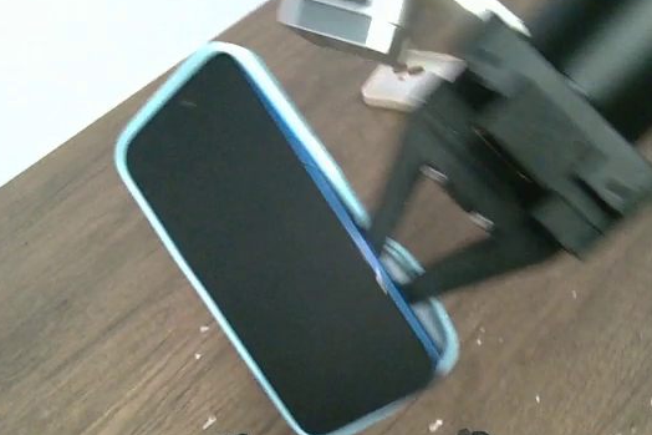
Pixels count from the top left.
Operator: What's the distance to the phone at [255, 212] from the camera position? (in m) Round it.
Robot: It's roughly 0.19 m from the lens.
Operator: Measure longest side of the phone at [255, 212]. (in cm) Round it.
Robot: My estimate is 15 cm.
